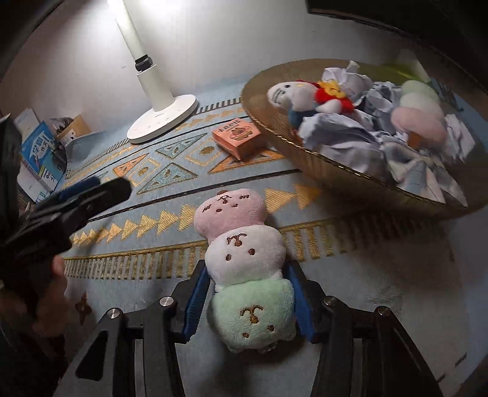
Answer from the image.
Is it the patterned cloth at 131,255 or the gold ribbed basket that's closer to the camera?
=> the gold ribbed basket
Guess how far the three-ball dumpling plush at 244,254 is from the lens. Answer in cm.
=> 10.2cm
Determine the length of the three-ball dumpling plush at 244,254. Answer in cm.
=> 4.8cm
